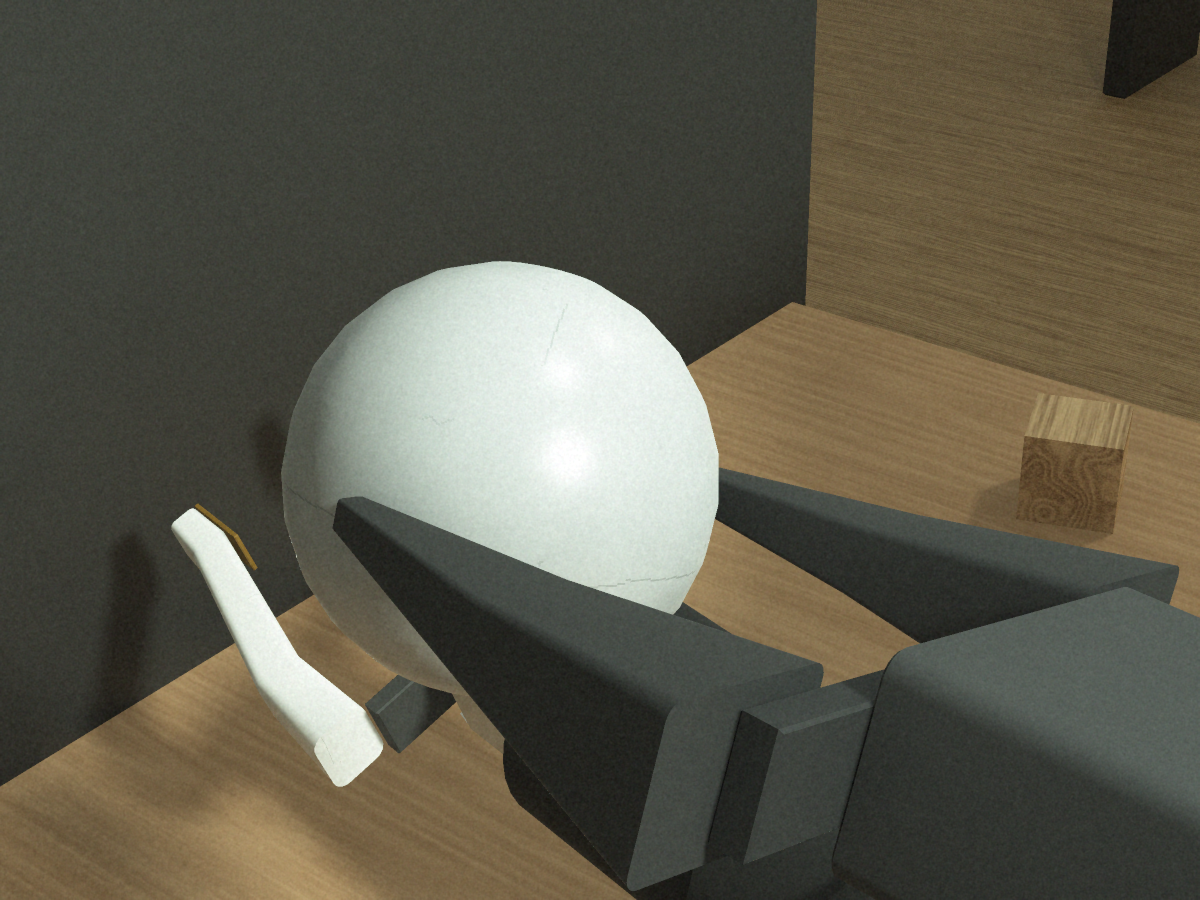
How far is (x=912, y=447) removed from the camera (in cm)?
84.3

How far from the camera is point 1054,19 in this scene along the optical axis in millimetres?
3679

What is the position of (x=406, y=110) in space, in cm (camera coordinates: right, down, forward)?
(-6.9, -12.1, 71.3)

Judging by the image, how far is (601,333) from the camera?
28.7cm

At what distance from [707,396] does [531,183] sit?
151 millimetres

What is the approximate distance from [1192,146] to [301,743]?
2789 mm

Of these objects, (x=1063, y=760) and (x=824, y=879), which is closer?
(x=1063, y=760)

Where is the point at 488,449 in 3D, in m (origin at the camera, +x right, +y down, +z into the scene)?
(-0.015, 0.000, 0.275)

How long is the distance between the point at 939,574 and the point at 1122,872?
0.09m

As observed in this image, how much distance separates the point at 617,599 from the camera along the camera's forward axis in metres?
0.25

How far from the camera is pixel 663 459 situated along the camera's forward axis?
285 millimetres

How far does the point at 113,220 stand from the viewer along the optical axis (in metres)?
0.62

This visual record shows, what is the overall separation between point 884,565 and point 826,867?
15.1cm

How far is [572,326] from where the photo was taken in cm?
28.5

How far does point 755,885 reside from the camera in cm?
44.4

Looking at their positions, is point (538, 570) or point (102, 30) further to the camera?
point (102, 30)

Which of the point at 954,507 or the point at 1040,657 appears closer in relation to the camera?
the point at 1040,657
